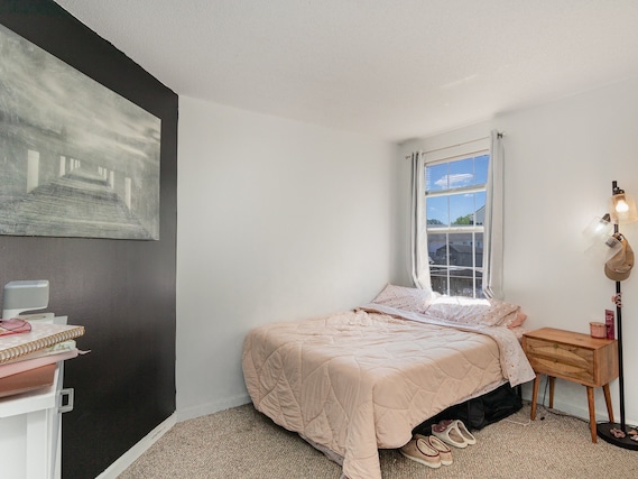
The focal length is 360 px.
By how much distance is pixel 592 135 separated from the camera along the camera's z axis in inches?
111

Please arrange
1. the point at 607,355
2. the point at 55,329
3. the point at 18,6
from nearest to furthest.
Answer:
the point at 55,329
the point at 18,6
the point at 607,355

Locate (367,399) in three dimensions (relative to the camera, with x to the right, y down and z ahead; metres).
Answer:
(0.25, 0.83, 1.90)

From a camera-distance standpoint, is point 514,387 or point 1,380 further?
point 514,387

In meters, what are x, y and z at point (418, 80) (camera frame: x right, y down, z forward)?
(0.70, -1.12, 2.58)

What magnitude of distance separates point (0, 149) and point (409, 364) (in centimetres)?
225

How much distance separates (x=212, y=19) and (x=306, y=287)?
7.62 feet

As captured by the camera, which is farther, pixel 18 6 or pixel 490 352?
pixel 490 352

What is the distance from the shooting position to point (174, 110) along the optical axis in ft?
8.76

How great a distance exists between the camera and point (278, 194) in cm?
331

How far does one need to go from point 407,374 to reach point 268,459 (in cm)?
100

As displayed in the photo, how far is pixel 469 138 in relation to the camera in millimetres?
3628

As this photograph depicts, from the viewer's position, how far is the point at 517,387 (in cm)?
305

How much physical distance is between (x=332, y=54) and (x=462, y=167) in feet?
7.11

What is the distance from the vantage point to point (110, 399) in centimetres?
203

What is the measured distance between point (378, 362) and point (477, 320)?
1362 mm

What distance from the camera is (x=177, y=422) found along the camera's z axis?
2.65 metres

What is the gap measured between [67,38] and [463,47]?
84.1 inches

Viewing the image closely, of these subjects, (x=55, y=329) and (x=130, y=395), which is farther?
(x=130, y=395)

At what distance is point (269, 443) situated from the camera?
2388 millimetres

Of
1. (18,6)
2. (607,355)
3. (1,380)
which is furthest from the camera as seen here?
(607,355)

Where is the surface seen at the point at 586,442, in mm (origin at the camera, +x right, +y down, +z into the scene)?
(1749, 1327, 2442)

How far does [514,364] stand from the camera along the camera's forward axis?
267 centimetres
